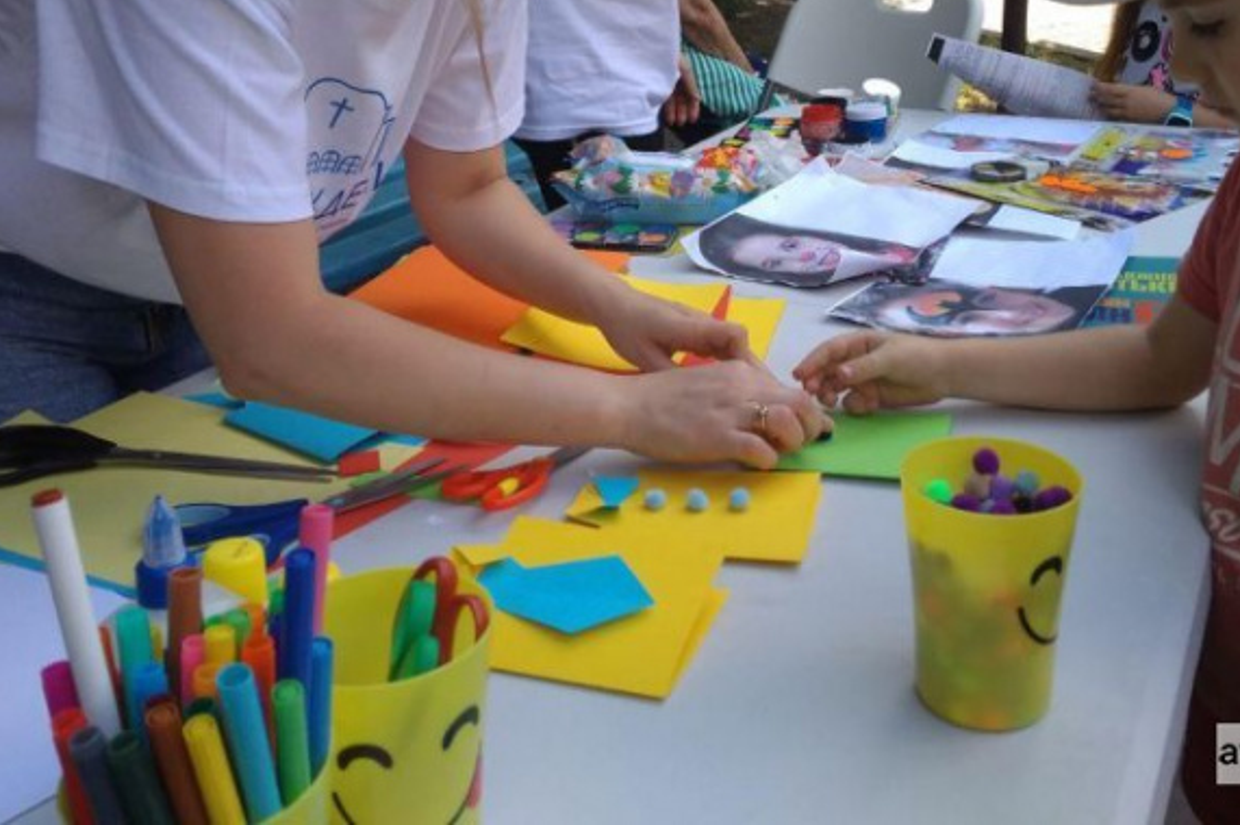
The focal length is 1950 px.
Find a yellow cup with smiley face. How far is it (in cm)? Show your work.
Position in the image: (987, 587)
Endpoints: (984, 437), (989, 730)
Size in the image = √((989 − 984)² + (730 − 437)²) = 293 px
Physical size ≈ 13.1 cm
Distance from the camera = focal length × physical size ÷ size in the image = 1950 × 13.1 ÷ 293 = 87.2 cm
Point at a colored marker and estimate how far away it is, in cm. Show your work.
Position in the image: (74, 608)
Endpoints: (44, 491), (107, 734)
Size in the image = √((107 − 44)² + (734 − 491)²) = 251 px
Physical size ≈ 8.8 cm
Distance from the camera = focal length × physical size ÷ size in the image = 1950 × 8.8 ÷ 251 = 68.4 cm
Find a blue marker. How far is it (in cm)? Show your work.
Position in the image: (248, 741)
Endpoints: (231, 665), (263, 819)
Size in the image = √((263 − 231)² + (819 − 665)²) = 157 px
Physical size ≈ 5.5 cm
Distance from the camera = focal length × physical size ÷ size in the image = 1950 × 5.5 ÷ 157 = 68.3 cm
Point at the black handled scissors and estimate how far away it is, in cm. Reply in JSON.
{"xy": [94, 452], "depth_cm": 114.3}
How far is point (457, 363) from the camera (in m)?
1.10
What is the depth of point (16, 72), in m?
1.15
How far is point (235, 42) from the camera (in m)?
1.04
